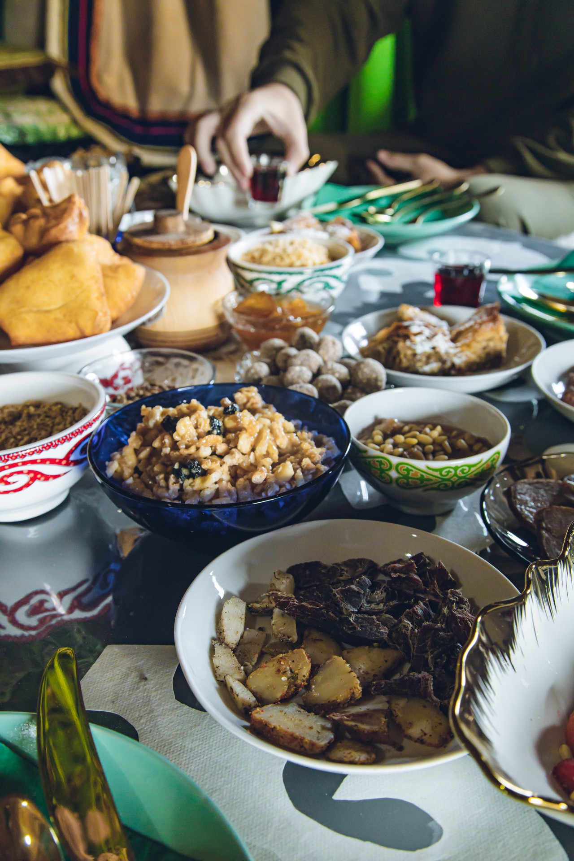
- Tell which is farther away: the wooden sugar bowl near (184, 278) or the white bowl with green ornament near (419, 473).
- the wooden sugar bowl
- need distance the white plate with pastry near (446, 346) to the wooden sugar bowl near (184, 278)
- 11.1 inches
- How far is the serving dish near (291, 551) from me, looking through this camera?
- 19.1 inches
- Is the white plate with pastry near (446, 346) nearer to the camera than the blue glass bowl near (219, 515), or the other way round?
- the blue glass bowl
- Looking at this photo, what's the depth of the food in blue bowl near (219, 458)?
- 19.8 inches
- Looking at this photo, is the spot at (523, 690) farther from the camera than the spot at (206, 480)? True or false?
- false
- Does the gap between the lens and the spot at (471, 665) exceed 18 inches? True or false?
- false
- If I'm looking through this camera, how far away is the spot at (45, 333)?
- 25.4 inches
